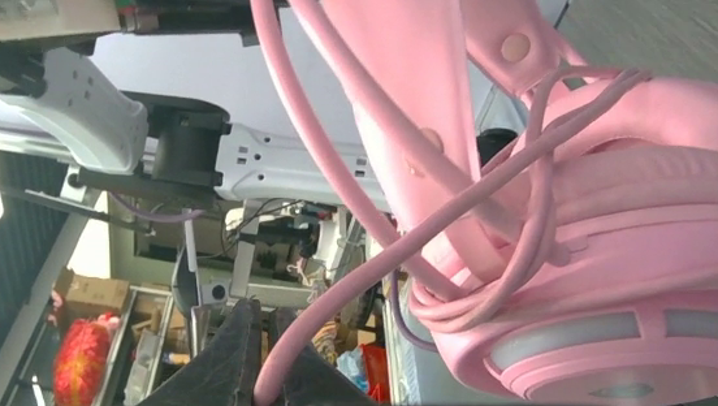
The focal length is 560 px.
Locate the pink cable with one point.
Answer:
[355,292]

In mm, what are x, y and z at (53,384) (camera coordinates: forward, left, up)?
(3454, 2049, -1220)

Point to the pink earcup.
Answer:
(667,266)

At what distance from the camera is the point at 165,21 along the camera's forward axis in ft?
0.627

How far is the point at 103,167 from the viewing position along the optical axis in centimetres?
46.7

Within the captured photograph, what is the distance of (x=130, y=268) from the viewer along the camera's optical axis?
4201mm

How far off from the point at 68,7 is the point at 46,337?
439.1 cm

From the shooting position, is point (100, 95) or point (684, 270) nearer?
point (684, 270)

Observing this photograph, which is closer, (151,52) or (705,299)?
(705,299)

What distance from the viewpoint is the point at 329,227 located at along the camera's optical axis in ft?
5.158

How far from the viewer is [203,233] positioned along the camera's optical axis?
0.778 meters

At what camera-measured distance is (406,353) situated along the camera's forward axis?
0.947 metres

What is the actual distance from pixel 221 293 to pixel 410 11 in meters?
0.829

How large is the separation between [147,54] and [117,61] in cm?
4.5

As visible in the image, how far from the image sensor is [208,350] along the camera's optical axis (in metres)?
0.101

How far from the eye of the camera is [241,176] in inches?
19.39

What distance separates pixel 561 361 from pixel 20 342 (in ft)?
14.698

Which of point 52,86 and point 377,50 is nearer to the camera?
point 377,50

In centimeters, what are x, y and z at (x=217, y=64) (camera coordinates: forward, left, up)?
(75.7, 19.2, 18.7)
